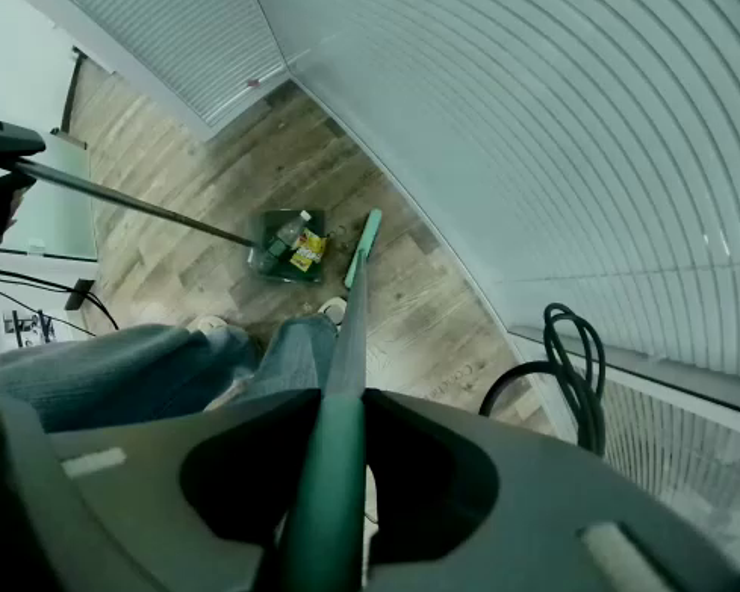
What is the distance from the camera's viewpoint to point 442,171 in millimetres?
493

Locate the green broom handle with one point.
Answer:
[327, 479]

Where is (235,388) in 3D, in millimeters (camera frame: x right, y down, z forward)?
(-502, 360, 756)

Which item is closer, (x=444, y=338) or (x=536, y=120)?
(x=536, y=120)

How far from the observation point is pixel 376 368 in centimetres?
75.5

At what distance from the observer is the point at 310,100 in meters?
0.720

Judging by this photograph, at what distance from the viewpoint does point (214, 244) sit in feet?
2.446

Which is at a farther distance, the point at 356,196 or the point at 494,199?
the point at 356,196

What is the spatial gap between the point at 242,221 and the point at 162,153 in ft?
2.238

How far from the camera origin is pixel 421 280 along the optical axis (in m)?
0.741

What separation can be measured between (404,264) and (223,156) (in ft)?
2.800

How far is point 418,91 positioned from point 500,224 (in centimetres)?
31.8

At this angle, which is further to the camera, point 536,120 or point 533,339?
point 533,339

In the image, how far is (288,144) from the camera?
2.390ft

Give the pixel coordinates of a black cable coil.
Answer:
(571, 358)

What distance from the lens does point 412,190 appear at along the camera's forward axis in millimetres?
681

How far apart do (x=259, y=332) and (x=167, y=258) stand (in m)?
0.548

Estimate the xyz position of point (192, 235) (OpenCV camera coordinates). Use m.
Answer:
(-0.710, -0.237, 0.746)

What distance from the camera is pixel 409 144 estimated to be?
524 mm
